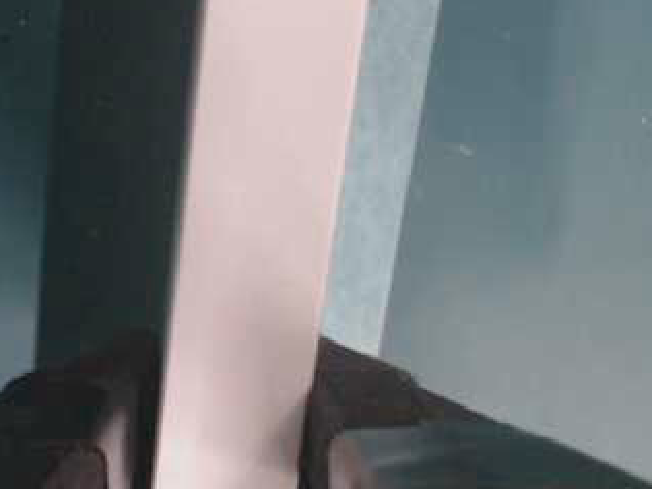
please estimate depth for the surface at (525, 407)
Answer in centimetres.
Depth: 19.0 centimetres.
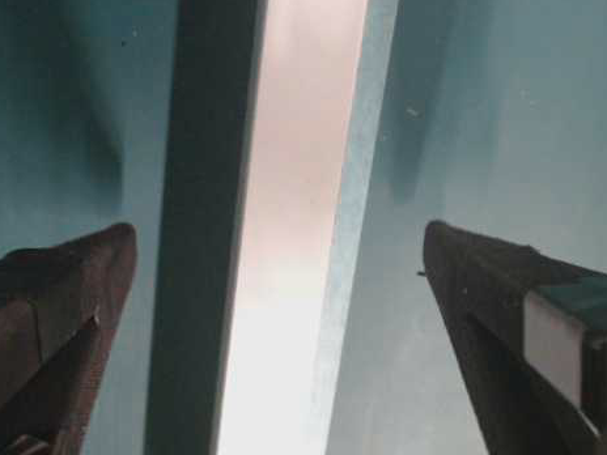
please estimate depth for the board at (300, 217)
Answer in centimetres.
Depth: 17.3 centimetres.
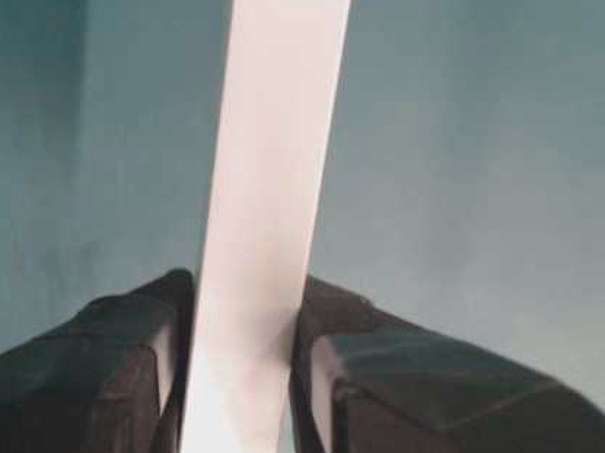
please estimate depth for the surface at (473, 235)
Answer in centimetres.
Depth: 33.9 centimetres.
